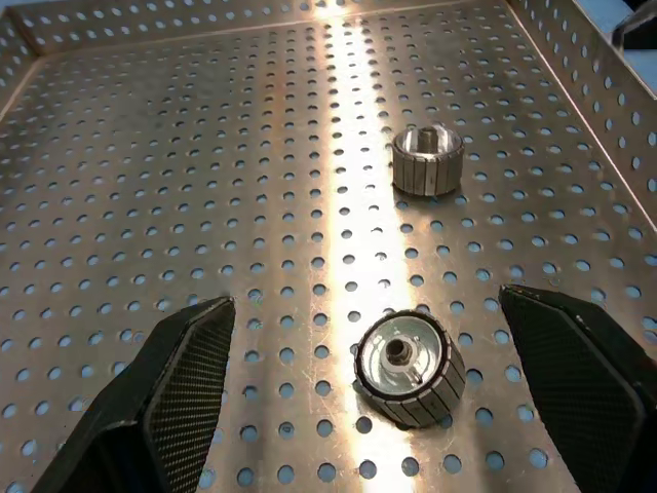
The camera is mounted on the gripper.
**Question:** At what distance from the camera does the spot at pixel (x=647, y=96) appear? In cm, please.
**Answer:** 18.8 cm, roughly.

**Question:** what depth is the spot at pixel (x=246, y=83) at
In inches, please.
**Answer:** It's about 11.0 in away.

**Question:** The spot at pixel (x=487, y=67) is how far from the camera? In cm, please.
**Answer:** Close to 26.7 cm.

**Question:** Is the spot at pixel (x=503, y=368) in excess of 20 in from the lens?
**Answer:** no

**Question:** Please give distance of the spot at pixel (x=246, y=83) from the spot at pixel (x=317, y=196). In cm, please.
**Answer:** Around 12.2 cm.

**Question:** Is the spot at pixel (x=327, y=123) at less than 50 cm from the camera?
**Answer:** yes

